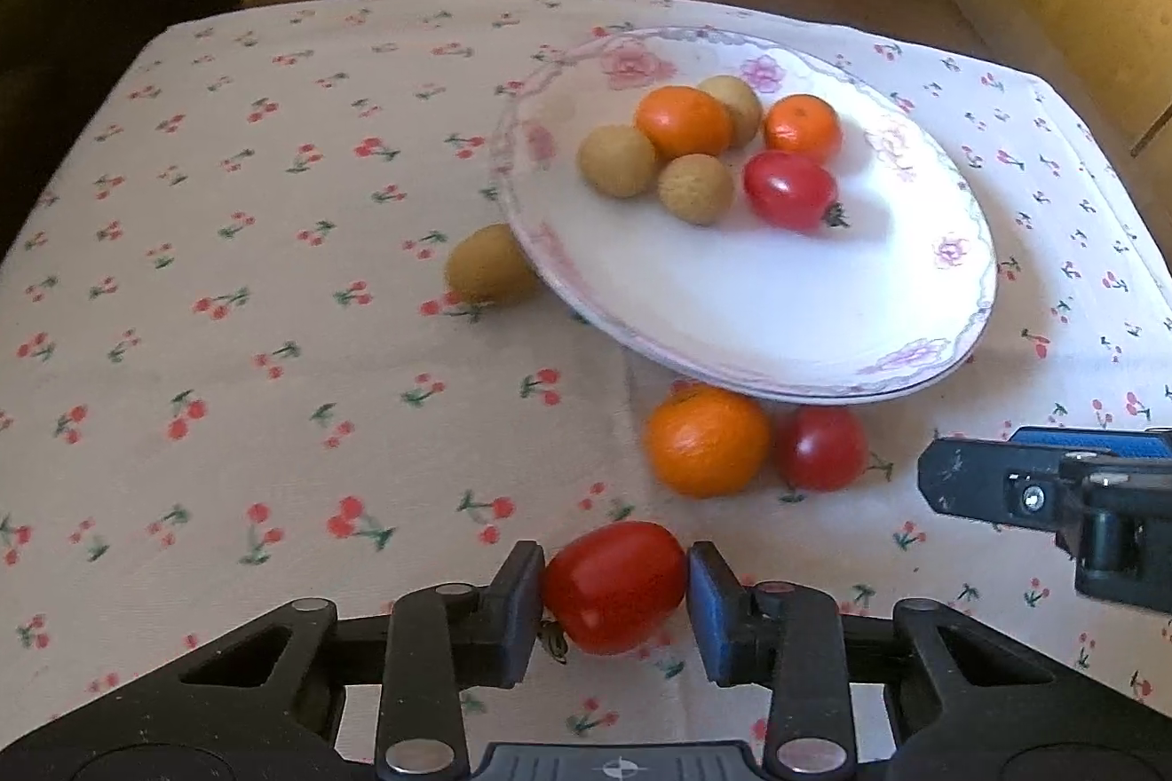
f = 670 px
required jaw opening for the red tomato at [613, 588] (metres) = 0.032
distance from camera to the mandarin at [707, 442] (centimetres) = 17.2
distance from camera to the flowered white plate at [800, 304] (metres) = 0.224
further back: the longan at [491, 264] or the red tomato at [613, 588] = longan
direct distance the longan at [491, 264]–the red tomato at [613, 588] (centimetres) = 10.7
